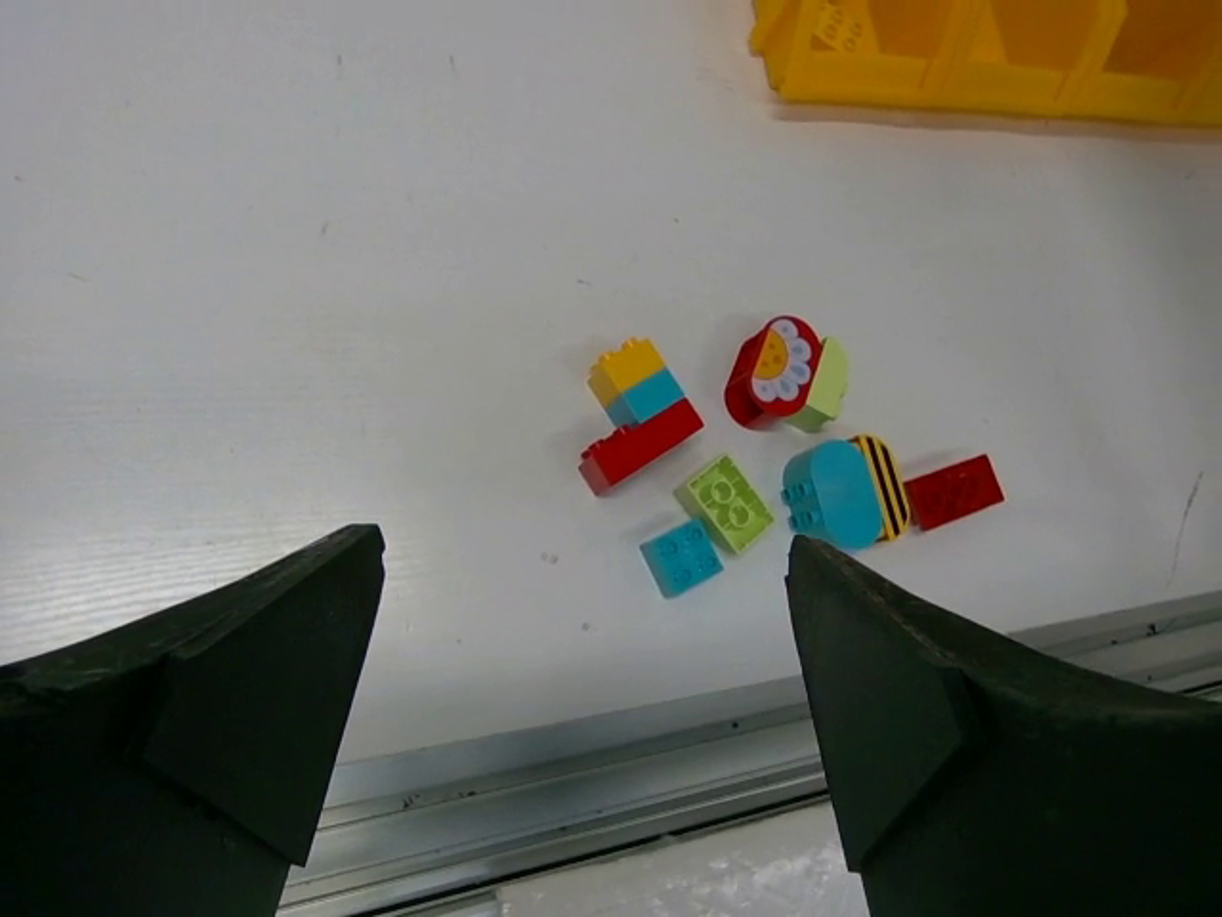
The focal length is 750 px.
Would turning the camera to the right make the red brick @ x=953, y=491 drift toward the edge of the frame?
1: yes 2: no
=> 2
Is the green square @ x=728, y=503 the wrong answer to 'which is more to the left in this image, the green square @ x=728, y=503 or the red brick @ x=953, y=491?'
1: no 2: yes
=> 1
